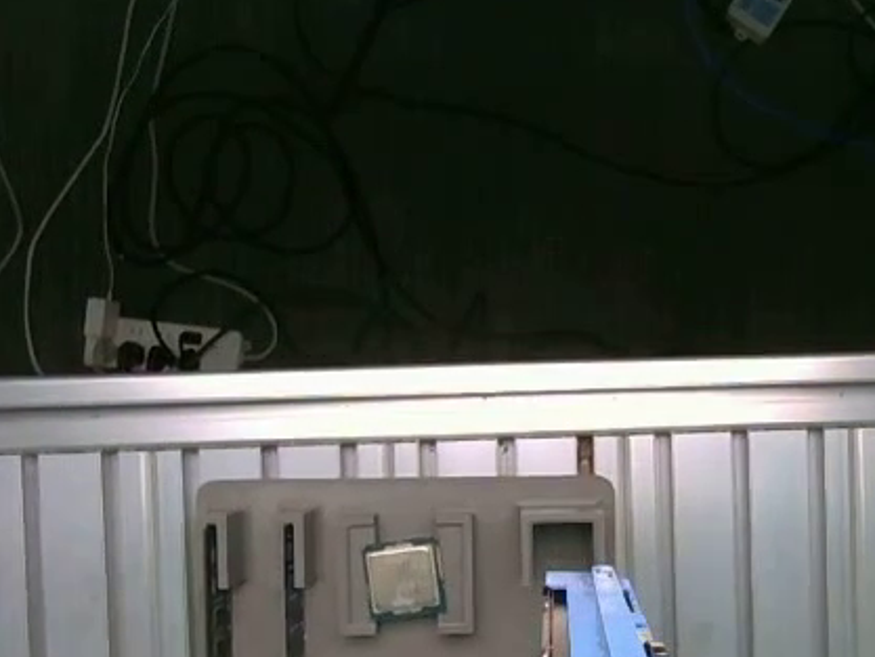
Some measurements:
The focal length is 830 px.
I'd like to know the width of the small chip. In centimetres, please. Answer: 3.7 cm.
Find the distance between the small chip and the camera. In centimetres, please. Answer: 40.2 cm.
